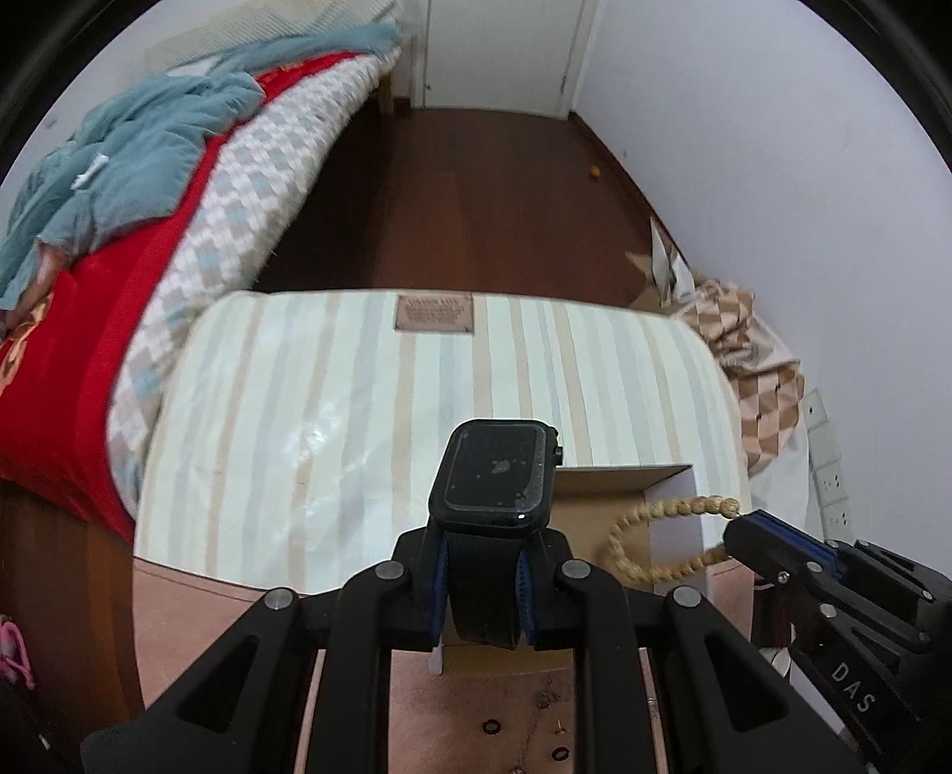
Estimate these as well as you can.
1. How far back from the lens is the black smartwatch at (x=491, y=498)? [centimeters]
Approx. 9.3 cm
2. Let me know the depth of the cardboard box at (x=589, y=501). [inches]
Approx. 10.8 in
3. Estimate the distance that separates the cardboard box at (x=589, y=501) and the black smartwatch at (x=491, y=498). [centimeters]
Approx. 20.7 cm
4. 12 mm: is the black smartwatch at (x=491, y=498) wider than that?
Yep
